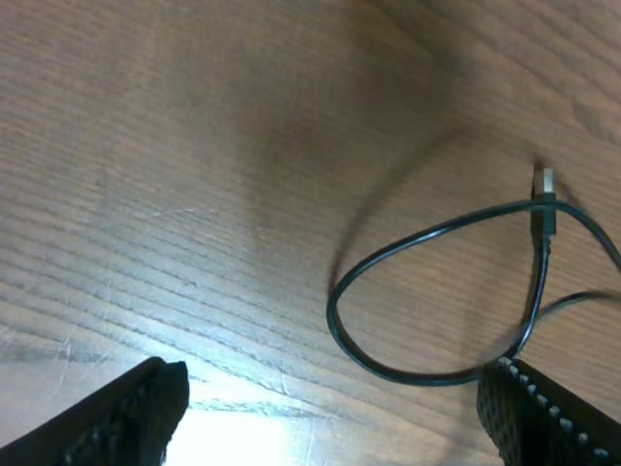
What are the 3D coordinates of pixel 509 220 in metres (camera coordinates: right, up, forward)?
(0.102, 0.006, 0.214)

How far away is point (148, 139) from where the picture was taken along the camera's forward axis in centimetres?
19.4

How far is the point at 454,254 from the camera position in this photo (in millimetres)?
212

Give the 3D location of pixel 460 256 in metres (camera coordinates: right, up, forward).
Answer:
(0.075, -0.012, 0.212)

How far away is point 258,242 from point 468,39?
0.142 metres

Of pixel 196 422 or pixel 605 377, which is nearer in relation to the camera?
pixel 196 422

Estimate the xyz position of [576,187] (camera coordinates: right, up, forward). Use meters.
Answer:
(0.140, 0.024, 0.217)

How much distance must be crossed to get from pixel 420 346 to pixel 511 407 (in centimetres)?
13.1

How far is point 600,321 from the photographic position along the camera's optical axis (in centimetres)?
22.3

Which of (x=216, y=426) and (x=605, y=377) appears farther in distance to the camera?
(x=605, y=377)

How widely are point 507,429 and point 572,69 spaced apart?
201mm

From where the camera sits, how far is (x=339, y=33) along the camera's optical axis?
200 mm

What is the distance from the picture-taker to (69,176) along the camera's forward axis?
0.628ft

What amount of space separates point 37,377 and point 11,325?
2.6 centimetres

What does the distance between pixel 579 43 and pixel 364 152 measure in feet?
0.421

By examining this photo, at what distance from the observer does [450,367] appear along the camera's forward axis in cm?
21.5

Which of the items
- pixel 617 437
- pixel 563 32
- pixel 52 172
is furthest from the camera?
pixel 563 32

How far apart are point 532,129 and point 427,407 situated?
15.2 centimetres

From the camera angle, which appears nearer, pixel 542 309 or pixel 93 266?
pixel 93 266

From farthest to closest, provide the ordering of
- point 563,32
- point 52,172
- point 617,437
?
point 563,32 → point 52,172 → point 617,437

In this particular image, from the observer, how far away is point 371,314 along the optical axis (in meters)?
0.209

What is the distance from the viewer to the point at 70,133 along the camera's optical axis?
19.0 centimetres

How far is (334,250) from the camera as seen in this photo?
0.206 metres
